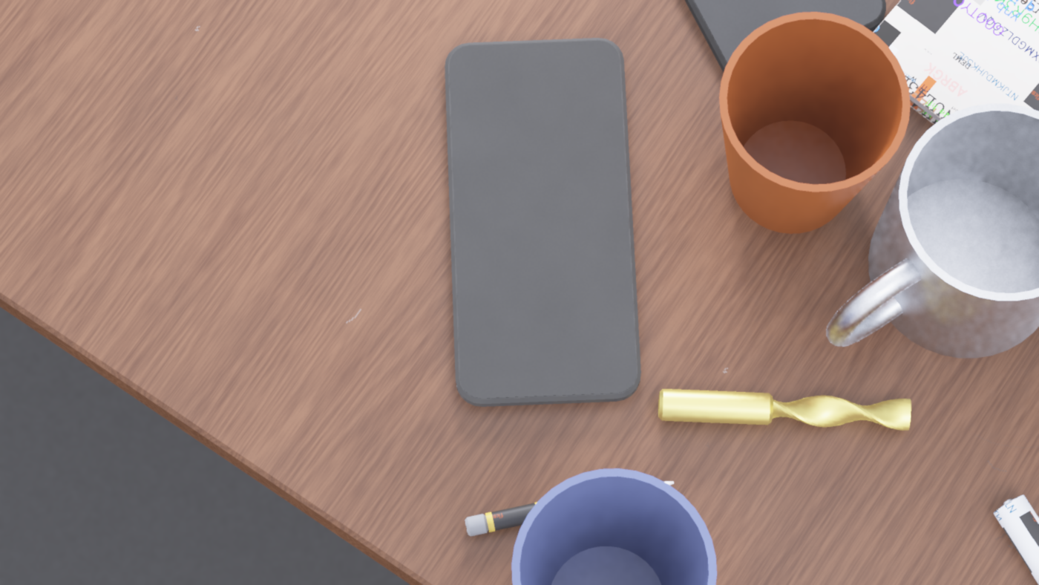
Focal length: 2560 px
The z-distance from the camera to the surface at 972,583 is 102.9 cm.
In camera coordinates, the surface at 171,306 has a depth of 106.0 cm.
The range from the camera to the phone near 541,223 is 106.1 cm.
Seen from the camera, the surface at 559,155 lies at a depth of 106.9 cm.
